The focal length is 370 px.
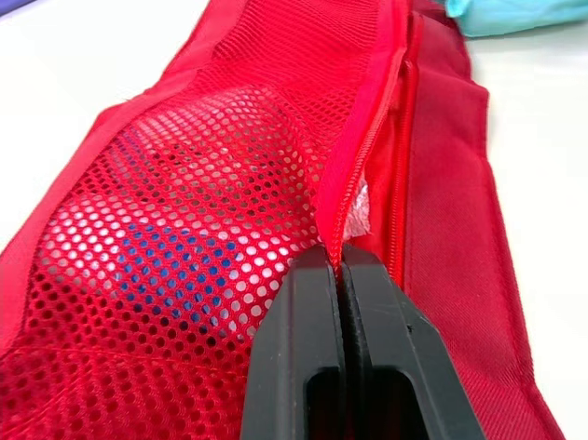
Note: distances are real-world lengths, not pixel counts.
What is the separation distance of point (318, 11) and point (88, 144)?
0.404 feet

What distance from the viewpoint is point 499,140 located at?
150 millimetres

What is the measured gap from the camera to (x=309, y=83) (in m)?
0.150

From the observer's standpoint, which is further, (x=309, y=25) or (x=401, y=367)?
(x=309, y=25)

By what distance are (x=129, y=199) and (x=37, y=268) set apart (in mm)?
32

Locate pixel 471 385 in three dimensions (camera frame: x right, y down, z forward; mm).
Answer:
(47, 44, 94)

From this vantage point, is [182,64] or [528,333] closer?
[528,333]

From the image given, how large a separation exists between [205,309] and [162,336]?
0.012 meters

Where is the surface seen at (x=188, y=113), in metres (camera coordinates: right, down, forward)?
(-0.039, -0.039, 0.134)

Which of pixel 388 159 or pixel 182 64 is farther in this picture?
pixel 182 64

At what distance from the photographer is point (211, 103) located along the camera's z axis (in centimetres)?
13.5

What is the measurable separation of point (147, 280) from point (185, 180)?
0.035 meters

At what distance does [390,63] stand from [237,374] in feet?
0.428

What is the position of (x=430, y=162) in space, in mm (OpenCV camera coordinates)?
(53, -22, 139)

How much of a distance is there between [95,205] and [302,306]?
8.3 cm

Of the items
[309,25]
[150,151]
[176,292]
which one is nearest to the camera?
[176,292]

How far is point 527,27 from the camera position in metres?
0.205

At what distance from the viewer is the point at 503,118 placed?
16.0cm

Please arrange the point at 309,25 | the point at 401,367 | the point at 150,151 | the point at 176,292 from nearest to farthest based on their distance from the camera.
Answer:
the point at 401,367 < the point at 176,292 < the point at 150,151 < the point at 309,25

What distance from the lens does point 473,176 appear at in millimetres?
136

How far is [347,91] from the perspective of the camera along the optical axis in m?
0.142

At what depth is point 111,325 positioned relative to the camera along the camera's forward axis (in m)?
0.093

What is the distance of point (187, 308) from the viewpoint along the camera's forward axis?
0.302 ft
